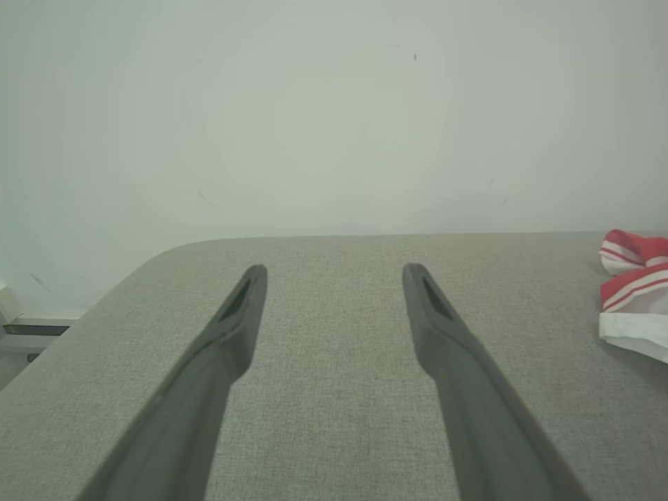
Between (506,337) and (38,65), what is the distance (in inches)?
32.98

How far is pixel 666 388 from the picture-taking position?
231 mm

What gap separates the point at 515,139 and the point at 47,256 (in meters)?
0.99

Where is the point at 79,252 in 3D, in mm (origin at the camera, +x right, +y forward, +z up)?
(-558, 724, -5)

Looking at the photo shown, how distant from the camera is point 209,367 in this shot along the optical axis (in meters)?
0.07

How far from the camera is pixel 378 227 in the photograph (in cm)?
66.9

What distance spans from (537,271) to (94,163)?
76.4 cm

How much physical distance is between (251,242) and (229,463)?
0.34 meters

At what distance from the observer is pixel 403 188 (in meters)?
0.64

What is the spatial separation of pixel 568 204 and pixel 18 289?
121.6 centimetres

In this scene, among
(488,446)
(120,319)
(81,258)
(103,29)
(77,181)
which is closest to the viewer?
(488,446)

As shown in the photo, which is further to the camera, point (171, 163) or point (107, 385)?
point (171, 163)

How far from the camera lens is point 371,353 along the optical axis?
0.27 m

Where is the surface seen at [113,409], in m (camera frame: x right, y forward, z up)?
(-0.167, 0.244, -0.121)

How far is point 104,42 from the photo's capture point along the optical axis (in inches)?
22.28

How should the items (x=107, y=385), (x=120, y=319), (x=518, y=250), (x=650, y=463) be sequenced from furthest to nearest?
1. (x=518, y=250)
2. (x=120, y=319)
3. (x=107, y=385)
4. (x=650, y=463)

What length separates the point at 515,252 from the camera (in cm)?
42.2

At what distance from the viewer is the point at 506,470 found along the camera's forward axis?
0.06 metres

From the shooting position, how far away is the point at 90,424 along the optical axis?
23.5 cm

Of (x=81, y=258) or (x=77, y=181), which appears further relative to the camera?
(x=81, y=258)

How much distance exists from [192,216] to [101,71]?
29.1 centimetres

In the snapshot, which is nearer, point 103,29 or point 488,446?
point 488,446

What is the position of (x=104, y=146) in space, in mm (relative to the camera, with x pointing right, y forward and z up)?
(-433, 631, 197)
